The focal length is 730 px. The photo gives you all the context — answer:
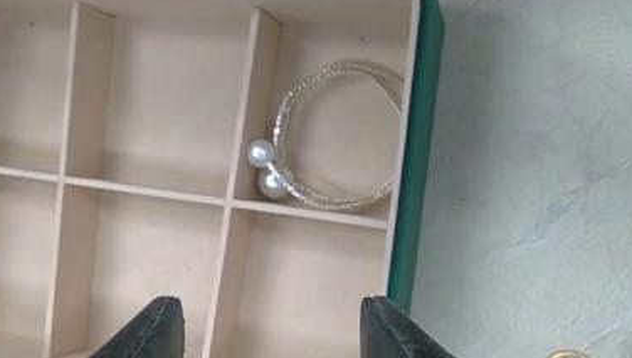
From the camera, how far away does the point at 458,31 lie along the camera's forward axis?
1.034 feet

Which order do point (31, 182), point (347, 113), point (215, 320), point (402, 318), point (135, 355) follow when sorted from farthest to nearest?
1. point (31, 182)
2. point (347, 113)
3. point (215, 320)
4. point (402, 318)
5. point (135, 355)

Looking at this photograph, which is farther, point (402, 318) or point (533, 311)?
point (533, 311)

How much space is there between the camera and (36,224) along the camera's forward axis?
354 millimetres

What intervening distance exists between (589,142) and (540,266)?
53mm

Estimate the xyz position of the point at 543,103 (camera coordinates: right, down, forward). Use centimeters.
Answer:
(9.2, -3.0, 30.5)

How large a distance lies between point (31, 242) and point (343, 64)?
177mm

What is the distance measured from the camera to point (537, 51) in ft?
1.007

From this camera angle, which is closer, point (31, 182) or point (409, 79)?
point (409, 79)

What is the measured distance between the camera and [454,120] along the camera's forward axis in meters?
0.313

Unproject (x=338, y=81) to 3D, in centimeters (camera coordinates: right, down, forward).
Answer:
(0.9, -4.1, 31.9)

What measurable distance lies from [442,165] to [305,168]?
0.193ft

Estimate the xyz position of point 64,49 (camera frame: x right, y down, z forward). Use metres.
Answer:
(-0.122, -0.062, 0.353)

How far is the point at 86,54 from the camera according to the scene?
32.7 cm

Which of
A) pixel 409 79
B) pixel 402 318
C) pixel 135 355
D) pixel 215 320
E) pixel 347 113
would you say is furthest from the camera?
pixel 347 113

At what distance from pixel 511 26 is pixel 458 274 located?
0.345ft

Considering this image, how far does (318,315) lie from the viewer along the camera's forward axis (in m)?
0.318

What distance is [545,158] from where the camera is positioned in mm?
304

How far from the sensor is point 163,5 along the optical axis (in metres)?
0.311

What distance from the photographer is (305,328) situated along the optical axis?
319 mm

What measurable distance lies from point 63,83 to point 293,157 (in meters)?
0.122

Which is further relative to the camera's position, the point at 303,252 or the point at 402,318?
the point at 303,252

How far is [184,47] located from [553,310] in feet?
0.649
